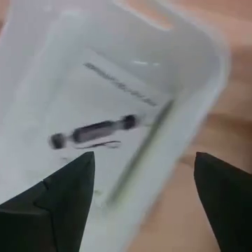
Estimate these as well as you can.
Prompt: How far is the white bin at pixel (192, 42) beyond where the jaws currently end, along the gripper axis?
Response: 4.7 inches.

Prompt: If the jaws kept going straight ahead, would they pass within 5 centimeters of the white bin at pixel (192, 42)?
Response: No.

